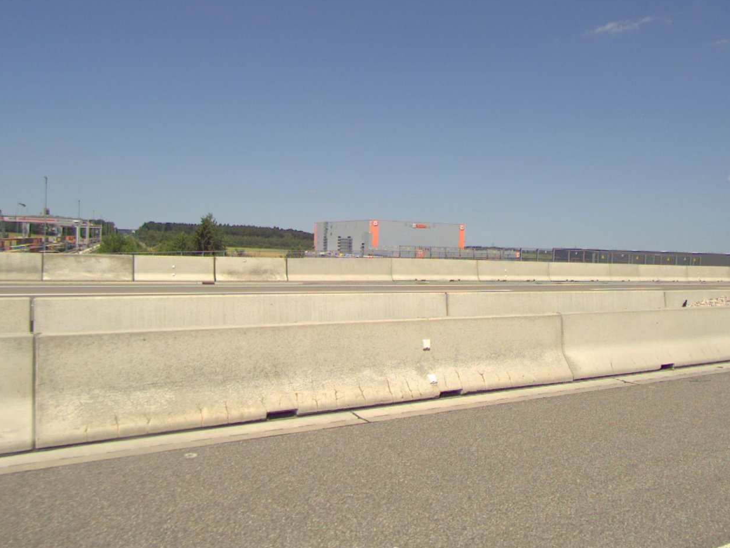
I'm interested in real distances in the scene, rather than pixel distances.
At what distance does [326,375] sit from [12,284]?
1817 cm

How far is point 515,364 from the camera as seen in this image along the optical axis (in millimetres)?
7001

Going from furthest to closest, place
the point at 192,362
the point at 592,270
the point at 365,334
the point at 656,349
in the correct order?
1. the point at 592,270
2. the point at 656,349
3. the point at 365,334
4. the point at 192,362

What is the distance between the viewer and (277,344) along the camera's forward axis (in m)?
5.43

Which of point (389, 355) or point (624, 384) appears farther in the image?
point (624, 384)

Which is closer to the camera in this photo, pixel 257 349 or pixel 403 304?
pixel 257 349

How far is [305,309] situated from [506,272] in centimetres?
2874

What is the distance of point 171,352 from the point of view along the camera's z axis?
16.1 feet

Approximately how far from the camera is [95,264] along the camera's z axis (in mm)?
23886

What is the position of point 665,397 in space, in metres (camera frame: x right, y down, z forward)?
(3.33, 1.31, 6.60)

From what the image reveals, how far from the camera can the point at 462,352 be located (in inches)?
262

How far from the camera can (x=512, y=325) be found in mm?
7085

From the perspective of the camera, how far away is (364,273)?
3006cm

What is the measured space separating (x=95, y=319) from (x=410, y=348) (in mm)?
3700

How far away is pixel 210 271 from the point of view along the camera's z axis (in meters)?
25.9

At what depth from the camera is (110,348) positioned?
459cm

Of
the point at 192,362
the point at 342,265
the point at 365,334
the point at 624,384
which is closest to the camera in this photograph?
the point at 192,362

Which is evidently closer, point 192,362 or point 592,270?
point 192,362

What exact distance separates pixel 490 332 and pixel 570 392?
1064mm

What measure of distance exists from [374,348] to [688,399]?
3564mm

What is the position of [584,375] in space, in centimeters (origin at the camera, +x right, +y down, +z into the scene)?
(281, 125, 757)

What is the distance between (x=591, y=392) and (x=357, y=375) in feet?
9.09

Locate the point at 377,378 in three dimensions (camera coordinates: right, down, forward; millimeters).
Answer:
(127, 1030, 5961)
